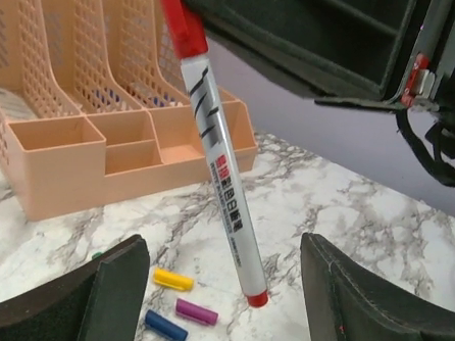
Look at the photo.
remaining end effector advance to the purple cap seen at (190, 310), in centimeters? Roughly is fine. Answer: 7 cm
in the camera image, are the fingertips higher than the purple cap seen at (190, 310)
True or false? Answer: True
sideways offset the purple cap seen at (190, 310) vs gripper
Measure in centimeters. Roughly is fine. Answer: Left: 4 cm
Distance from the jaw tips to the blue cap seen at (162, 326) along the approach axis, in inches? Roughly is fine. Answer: 2 in
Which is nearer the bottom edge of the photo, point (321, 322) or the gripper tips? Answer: Point (321, 322)
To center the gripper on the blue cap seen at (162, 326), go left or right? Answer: Left
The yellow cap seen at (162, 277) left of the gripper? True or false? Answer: True
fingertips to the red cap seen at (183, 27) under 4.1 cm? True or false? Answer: False
